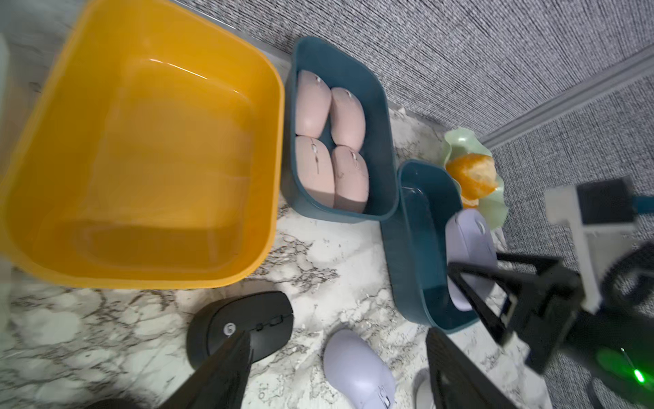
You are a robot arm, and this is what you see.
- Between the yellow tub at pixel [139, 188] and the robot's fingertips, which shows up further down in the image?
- the robot's fingertips
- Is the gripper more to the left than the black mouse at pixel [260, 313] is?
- no
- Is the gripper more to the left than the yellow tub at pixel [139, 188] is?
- no
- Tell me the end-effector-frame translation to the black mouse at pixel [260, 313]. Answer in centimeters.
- left: 7 centimeters, down: 9 centimeters and forward: 9 centimeters
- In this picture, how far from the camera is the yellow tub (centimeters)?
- 21 centimeters
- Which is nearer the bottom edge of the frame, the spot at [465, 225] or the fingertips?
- the fingertips
